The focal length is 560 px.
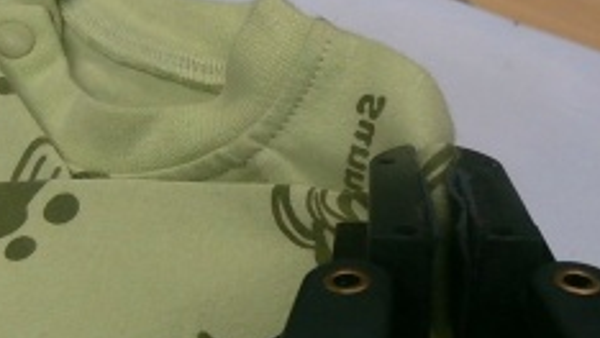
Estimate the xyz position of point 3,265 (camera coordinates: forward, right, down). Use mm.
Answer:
(104, -50, 17)

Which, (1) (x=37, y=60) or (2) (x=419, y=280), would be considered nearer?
(2) (x=419, y=280)

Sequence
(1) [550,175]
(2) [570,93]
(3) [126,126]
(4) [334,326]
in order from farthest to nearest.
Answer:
(2) [570,93], (1) [550,175], (3) [126,126], (4) [334,326]

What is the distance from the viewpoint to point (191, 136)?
11.7cm

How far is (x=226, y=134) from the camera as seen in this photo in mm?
113

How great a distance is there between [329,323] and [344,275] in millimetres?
10

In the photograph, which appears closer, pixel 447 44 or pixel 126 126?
pixel 126 126

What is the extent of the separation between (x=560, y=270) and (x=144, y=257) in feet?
0.22

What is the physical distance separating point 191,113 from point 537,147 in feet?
0.51

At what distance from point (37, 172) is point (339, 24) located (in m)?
0.18

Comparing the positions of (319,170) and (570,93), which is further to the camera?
(570,93)

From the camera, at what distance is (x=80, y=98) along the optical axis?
129 mm

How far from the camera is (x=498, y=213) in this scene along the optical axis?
0.266 ft

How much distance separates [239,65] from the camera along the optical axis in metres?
0.12

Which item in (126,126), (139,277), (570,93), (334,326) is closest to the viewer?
(334,326)

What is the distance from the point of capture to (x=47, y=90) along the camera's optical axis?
132 mm

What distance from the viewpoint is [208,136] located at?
115mm

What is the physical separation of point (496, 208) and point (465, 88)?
6.78 inches

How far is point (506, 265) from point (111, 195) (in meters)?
0.07

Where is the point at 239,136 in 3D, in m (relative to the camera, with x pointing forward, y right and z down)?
(0.112, -0.011, -0.006)

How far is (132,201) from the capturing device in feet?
0.35

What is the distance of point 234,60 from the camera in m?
0.12

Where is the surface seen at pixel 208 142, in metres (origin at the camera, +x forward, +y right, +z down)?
(0.114, -0.017, -0.005)
